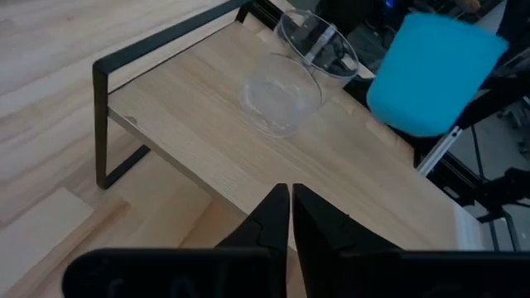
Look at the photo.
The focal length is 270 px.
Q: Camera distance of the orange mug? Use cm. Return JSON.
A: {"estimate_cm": null}
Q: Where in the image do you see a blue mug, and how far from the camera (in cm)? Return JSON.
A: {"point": [435, 75], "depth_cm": 22.3}
